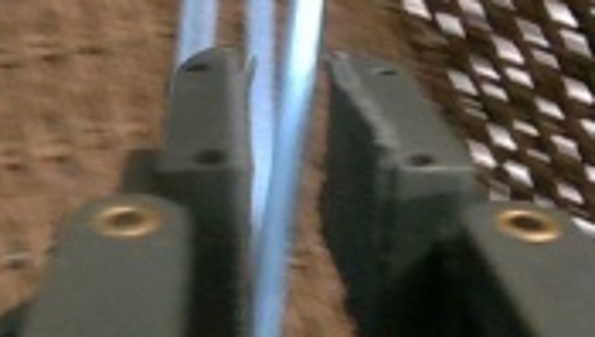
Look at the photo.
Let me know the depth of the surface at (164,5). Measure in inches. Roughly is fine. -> 9
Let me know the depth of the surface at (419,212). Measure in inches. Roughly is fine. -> 3
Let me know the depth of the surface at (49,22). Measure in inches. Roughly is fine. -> 8
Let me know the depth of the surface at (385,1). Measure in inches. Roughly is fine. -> 10
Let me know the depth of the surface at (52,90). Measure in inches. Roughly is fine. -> 8
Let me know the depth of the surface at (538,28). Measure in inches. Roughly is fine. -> 8
